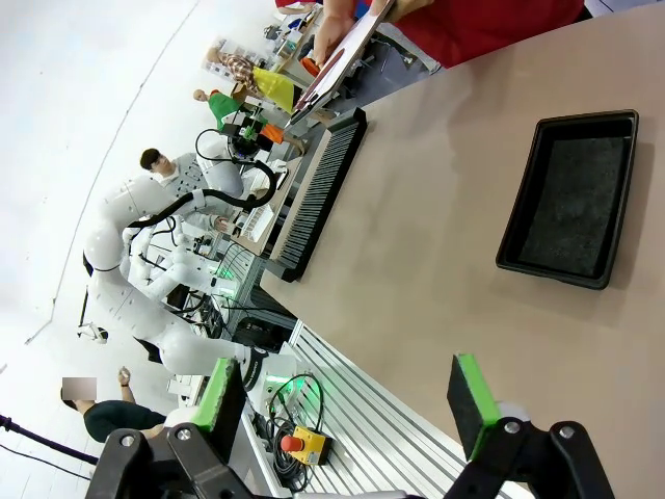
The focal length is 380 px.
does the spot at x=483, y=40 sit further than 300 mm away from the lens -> yes
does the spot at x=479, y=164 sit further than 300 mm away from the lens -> yes
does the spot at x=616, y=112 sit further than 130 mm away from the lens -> yes
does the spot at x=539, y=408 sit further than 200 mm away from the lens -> yes
